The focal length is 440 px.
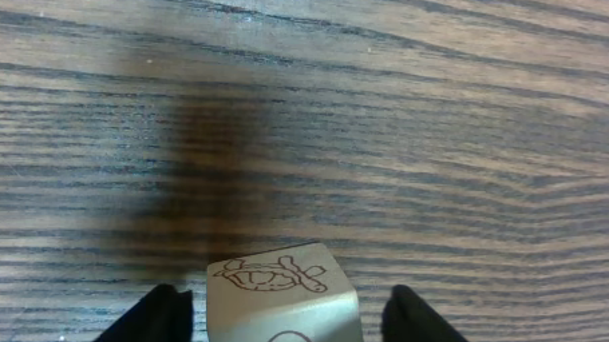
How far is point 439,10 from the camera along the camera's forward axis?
4.36 inches

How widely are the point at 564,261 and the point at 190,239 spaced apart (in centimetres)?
10.8

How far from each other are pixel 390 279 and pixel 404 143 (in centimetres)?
3.8

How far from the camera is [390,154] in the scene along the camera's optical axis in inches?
4.54

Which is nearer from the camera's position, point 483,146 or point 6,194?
point 6,194

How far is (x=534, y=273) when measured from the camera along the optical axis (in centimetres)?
13.2

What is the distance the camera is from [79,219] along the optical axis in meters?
0.102

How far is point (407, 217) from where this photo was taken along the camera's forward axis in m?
0.120

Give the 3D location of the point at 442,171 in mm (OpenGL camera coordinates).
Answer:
(37, 0, -119)

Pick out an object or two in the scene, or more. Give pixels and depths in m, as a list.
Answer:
- tan cube [285, 333]: 0.085 m

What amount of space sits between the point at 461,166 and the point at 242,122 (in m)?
0.060

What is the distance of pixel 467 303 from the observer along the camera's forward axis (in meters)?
0.129

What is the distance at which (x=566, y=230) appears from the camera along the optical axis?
13.1cm

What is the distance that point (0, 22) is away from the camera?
3.54 inches

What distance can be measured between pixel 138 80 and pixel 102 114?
12 mm

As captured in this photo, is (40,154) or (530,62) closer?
(40,154)

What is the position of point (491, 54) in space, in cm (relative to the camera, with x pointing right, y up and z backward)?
(4.9, 3.1, -11.6)
